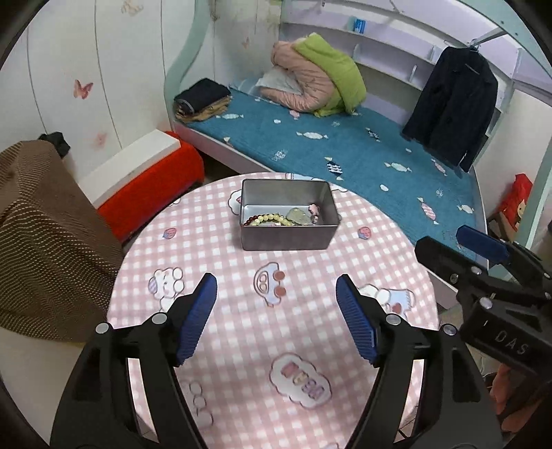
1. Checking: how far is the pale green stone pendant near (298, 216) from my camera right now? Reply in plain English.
I'd say 37.1 cm.
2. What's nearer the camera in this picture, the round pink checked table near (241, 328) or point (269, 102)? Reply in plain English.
The round pink checked table near (241, 328) is closer to the camera.
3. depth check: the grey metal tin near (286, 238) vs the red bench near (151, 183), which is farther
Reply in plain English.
Looks like the red bench.
